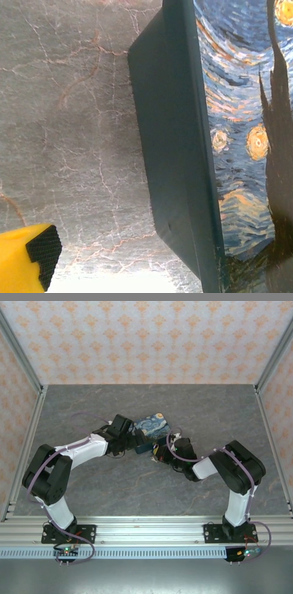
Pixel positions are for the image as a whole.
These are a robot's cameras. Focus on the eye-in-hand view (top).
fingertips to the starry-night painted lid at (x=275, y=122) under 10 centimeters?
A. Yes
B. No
A
